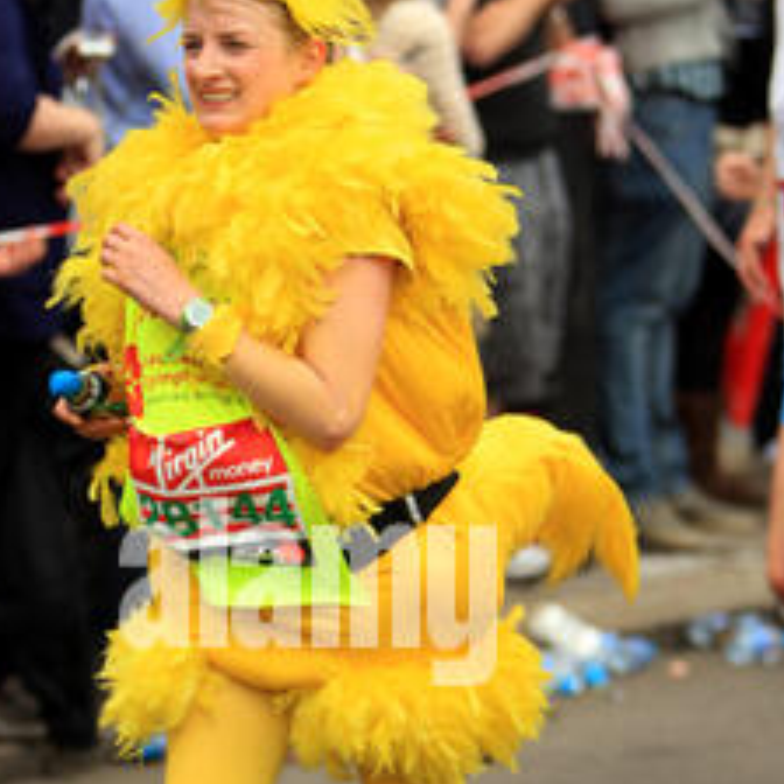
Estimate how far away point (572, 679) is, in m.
11.730
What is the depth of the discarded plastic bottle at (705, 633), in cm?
1247.3
